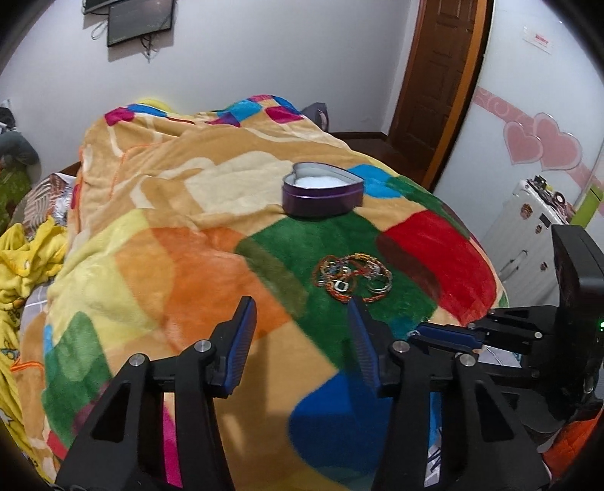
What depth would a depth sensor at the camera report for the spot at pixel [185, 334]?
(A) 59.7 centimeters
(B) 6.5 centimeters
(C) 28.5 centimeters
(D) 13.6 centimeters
(D)
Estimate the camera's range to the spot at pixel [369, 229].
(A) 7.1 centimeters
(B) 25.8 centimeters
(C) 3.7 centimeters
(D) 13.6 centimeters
(B)
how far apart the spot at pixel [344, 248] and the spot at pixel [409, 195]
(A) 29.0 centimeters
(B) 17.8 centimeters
(B)
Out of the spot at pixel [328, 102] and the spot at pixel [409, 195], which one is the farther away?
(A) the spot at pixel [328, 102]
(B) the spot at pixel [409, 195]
(A)
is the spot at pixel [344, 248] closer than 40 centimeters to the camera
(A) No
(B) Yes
(B)
